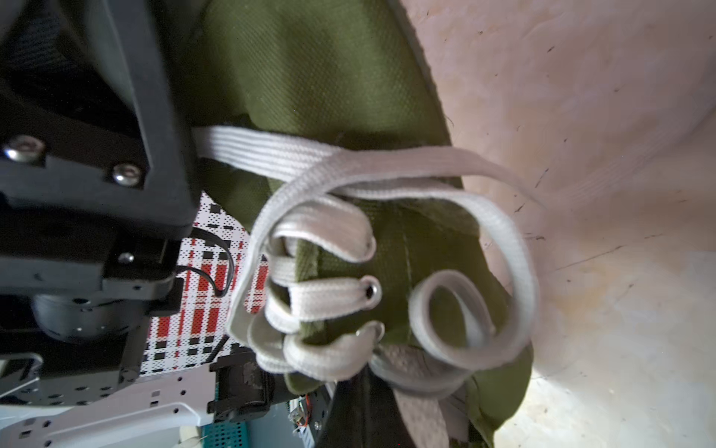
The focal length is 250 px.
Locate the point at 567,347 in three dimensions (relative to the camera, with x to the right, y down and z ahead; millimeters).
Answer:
(135, 77, 163)

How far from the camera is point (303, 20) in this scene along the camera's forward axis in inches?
2.23

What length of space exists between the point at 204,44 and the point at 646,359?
0.780 ft

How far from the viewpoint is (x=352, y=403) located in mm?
66

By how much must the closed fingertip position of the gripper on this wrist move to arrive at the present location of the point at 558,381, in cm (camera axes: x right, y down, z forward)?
(13.0, 4.8, 7.0)

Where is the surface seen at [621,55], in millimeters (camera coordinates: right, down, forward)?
(167, -98, 160)

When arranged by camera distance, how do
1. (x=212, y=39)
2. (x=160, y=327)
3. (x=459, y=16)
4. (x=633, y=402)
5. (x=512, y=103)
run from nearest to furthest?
(x=212, y=39) < (x=633, y=402) < (x=512, y=103) < (x=459, y=16) < (x=160, y=327)

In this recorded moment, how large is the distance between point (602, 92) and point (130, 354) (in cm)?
36.4

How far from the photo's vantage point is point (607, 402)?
0.14 meters

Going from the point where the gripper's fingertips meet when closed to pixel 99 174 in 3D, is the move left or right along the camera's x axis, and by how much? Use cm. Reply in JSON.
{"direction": "left", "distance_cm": 8.0}

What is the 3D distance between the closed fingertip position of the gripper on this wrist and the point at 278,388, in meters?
0.39

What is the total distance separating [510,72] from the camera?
0.22 meters

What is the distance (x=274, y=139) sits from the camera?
6.7 centimetres

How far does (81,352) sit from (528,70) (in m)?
0.37

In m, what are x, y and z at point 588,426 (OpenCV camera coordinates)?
(0.137, 0.115, 0.151)

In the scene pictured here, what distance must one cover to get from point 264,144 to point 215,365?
413mm

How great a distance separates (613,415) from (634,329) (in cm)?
4.8

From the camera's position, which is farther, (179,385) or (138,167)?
(179,385)

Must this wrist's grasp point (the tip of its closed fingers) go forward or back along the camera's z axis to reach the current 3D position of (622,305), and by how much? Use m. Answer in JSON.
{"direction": "forward", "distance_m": 0.050}

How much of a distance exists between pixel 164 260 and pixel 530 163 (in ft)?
0.78

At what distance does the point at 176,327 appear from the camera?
62.9cm

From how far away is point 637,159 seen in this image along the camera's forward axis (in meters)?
0.15

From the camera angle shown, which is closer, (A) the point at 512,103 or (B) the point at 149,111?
(B) the point at 149,111

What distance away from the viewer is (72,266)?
8.1 cm

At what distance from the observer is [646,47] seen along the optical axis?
15.1 cm

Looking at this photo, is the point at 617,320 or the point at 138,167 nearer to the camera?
the point at 138,167

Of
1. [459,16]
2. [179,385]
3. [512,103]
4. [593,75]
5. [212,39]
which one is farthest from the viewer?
[179,385]
